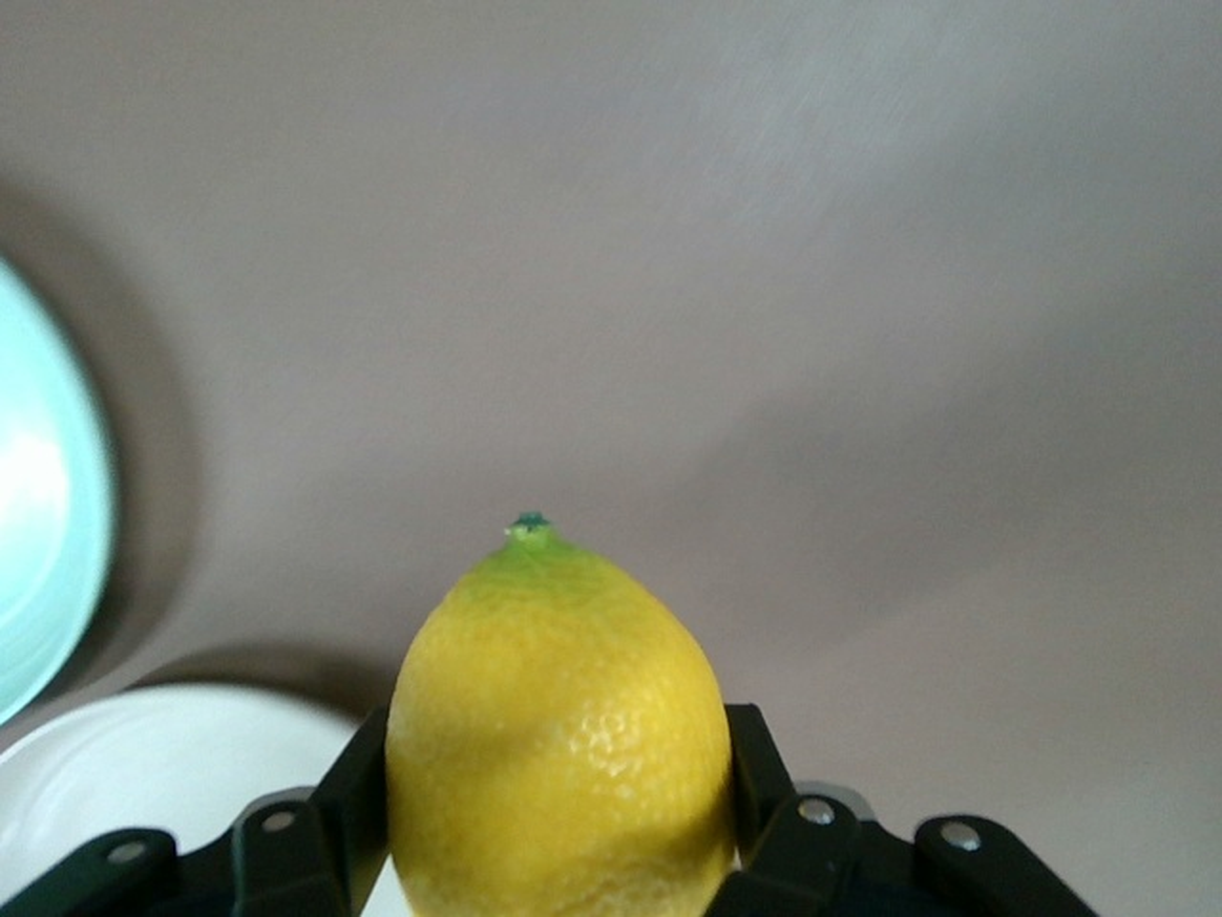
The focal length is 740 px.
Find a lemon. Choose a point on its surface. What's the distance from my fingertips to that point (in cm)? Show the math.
Where the fingertips would meet: at (567, 730), depth ≈ 16.4 cm
Lemon: at (558, 736), depth ≈ 10.7 cm
Forward = object depth − fingertip depth = 10.7 − 16.4 = -5.7 cm
Right of the fingertips ≈ 0.2 cm
Down from the fingertips ≈ -2.0 cm
Straight-line distance = √(forward² + right² + down²) = √((-5.7)² + 0.2² + (-2.0)²) = 6.0 cm
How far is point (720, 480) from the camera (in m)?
0.219
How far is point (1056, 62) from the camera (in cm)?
19.9
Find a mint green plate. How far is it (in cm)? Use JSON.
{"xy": [65, 591], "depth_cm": 22.4}
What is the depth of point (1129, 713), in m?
0.237
